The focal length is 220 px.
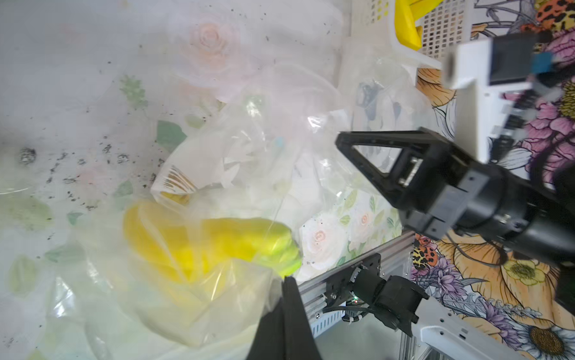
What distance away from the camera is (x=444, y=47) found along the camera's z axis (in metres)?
0.528

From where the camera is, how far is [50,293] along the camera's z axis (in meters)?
0.220

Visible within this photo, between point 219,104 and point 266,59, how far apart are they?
0.329 ft

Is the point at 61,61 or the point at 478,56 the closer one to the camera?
the point at 478,56

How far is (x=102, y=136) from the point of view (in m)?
0.222

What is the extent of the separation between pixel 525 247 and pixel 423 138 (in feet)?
0.392

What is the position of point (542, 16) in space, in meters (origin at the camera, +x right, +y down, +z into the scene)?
(0.559, -0.334, 0.464)

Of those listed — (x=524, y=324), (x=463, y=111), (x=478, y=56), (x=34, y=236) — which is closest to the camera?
(x=478, y=56)

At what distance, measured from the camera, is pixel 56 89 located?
19.7 cm

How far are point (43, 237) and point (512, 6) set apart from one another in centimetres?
92.5

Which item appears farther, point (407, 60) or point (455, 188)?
point (407, 60)

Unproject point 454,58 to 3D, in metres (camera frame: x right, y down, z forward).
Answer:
(0.131, -0.090, 0.167)

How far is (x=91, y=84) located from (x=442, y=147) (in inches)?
13.12

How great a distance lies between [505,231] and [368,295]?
347 mm

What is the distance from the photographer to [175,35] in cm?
24.5

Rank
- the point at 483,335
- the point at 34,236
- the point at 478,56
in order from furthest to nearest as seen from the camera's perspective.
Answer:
the point at 483,335 > the point at 34,236 > the point at 478,56

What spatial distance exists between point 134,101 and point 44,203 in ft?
0.407

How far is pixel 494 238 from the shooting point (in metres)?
0.196

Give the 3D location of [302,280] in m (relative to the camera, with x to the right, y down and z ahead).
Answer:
(0.029, 0.182, 0.434)

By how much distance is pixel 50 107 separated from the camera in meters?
0.197

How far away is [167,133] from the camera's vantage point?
0.257 m

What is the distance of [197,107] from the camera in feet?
0.892
